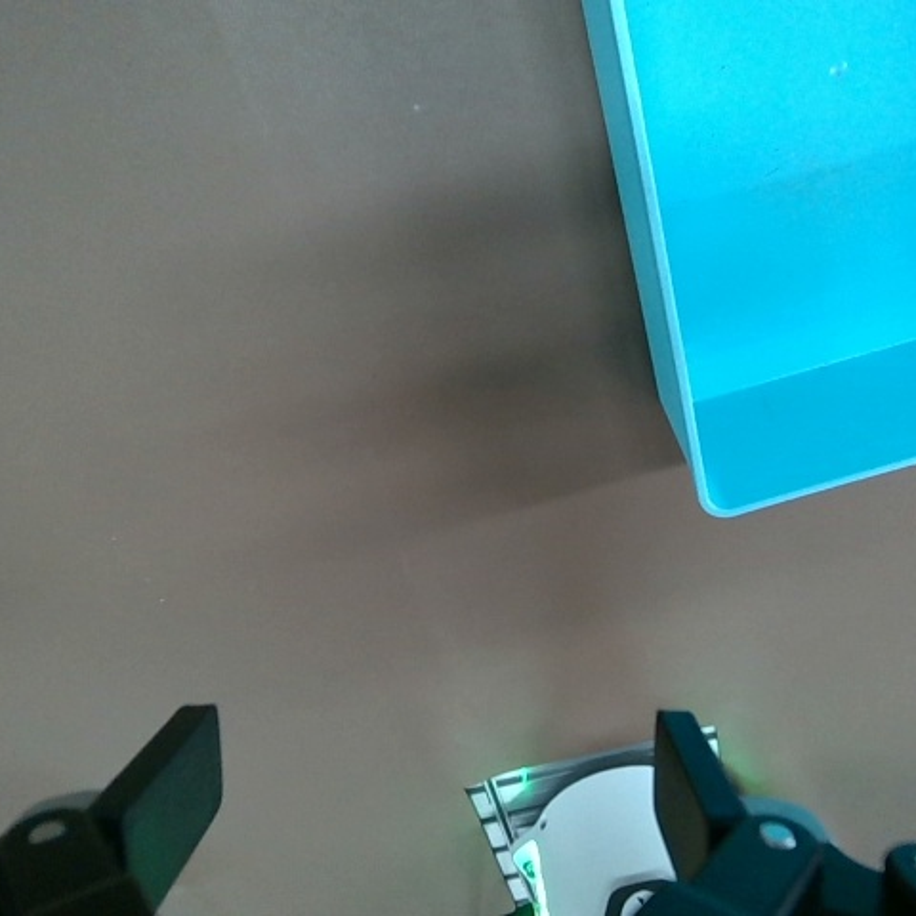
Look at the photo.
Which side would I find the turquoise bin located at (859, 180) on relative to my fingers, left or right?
I'd say right.
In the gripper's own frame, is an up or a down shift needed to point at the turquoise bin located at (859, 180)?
You'd move up.
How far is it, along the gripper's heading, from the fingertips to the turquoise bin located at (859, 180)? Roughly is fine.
Estimated 23 cm.
